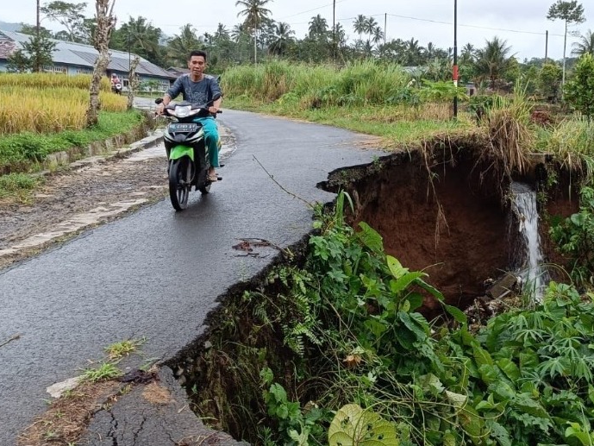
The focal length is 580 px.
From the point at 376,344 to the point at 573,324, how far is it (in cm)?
158

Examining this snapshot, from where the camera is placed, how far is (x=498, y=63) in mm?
45362

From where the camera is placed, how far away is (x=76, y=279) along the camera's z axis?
3885 millimetres

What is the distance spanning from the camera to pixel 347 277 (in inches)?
159

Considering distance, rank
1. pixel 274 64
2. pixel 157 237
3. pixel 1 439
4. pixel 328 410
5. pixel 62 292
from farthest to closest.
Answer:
pixel 274 64, pixel 157 237, pixel 62 292, pixel 328 410, pixel 1 439

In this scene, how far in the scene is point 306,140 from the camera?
10.5 m

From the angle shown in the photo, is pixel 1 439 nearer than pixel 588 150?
Yes

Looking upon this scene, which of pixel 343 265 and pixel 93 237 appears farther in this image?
pixel 93 237

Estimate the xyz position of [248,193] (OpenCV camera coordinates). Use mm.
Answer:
(-531, -322, 6350)

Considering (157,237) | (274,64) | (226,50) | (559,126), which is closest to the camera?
(157,237)

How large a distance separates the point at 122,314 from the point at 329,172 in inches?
165

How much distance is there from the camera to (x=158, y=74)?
48702mm

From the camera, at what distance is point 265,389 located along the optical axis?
3053 millimetres

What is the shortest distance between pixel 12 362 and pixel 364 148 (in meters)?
6.67

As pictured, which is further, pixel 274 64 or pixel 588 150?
pixel 274 64

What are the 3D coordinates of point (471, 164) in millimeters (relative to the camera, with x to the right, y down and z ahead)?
(2514, -847, 8454)

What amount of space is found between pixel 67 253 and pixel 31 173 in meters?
3.94

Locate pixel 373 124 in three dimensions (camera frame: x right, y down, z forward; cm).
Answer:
(158, -203, 1205)

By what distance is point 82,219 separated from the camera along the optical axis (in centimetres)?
575

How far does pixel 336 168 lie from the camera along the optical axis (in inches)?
282

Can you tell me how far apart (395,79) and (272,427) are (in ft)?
45.1

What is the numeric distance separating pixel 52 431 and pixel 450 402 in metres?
1.97

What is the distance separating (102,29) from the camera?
1166 cm
